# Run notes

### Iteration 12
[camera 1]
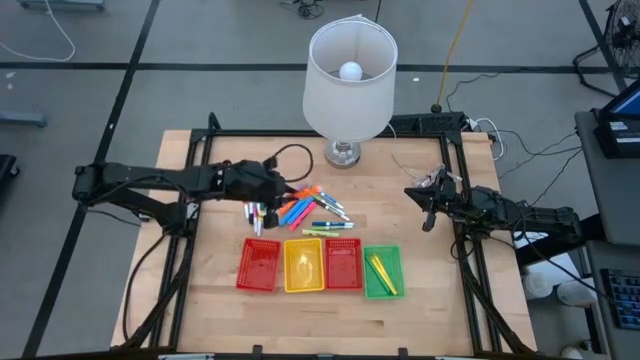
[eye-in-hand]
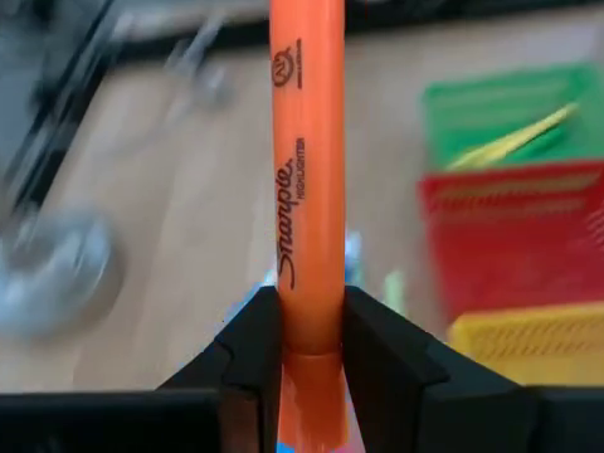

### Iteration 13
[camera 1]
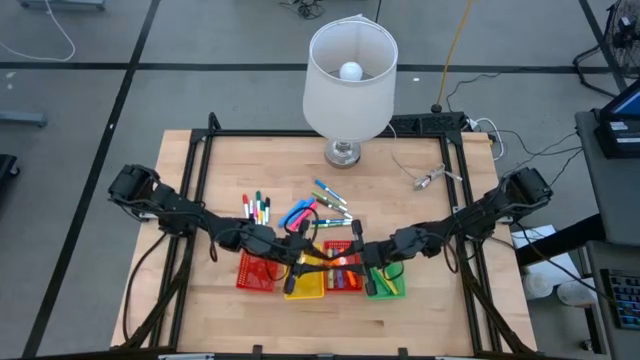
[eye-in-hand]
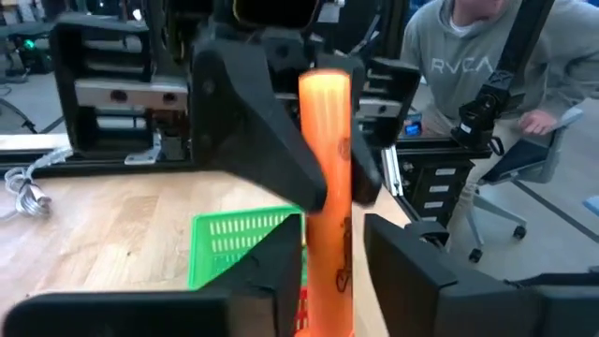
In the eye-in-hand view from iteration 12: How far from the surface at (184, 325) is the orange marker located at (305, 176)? 28.5 centimeters
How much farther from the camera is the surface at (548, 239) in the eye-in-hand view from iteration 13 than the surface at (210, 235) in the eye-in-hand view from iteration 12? 128.2 centimeters
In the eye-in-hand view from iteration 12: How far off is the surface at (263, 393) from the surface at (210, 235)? 34.4 centimeters
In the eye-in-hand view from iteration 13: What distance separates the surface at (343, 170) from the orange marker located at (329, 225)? 1.8 centimeters
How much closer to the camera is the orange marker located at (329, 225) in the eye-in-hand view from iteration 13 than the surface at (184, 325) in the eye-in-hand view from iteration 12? 24.3 centimeters
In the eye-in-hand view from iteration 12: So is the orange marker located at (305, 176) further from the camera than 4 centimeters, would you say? yes
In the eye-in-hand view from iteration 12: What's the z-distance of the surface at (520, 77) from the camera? 39.7 centimeters
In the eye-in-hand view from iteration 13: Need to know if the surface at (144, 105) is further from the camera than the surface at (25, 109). no
